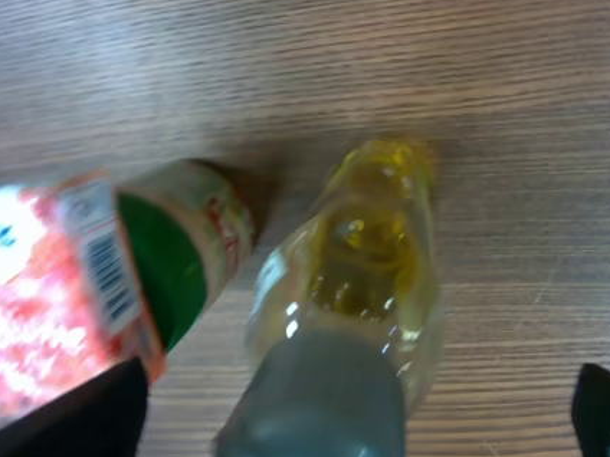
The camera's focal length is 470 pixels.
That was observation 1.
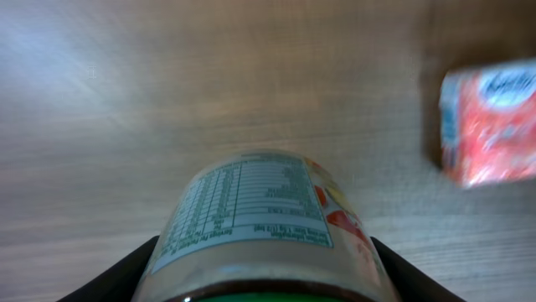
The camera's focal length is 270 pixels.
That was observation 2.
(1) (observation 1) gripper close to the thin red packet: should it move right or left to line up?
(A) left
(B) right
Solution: (A)
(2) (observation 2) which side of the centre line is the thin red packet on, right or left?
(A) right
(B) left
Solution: (A)
